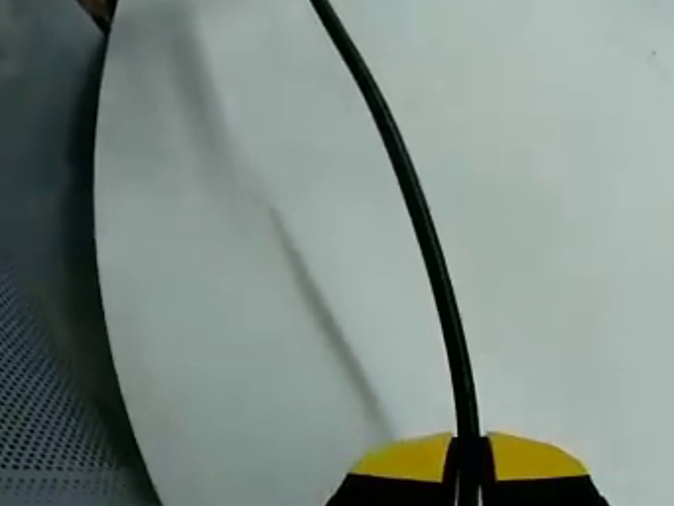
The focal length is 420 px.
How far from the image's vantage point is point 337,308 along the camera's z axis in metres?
0.193

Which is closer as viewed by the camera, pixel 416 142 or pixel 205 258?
pixel 205 258

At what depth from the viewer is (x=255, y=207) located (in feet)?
0.735

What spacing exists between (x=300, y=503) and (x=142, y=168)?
8.04 inches

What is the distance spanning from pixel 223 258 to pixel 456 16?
0.336 metres

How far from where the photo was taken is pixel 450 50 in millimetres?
323

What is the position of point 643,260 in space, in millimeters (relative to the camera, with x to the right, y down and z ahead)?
(185, 7, 205)

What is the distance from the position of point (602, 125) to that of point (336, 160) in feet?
0.727

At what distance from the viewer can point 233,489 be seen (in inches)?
5.85

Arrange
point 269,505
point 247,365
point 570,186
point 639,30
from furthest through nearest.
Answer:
point 639,30, point 570,186, point 247,365, point 269,505

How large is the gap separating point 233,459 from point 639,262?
0.246 m

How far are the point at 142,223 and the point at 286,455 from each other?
0.143m

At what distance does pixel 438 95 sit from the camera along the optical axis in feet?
0.930

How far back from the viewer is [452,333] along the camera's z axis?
11.6 centimetres

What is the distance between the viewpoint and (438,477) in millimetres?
78

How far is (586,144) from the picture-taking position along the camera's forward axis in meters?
0.262

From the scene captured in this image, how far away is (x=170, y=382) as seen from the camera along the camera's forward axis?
172 millimetres

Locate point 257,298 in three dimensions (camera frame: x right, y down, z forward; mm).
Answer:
(-38, 21, 195)

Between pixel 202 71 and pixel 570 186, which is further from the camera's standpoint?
pixel 202 71

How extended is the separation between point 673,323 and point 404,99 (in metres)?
0.233

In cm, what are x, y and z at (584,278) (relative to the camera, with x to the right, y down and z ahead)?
(13.4, 1.6, 20.0)

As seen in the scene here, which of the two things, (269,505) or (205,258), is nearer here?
(269,505)

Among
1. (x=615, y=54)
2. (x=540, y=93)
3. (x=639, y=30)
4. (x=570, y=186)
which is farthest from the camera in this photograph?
(x=639, y=30)
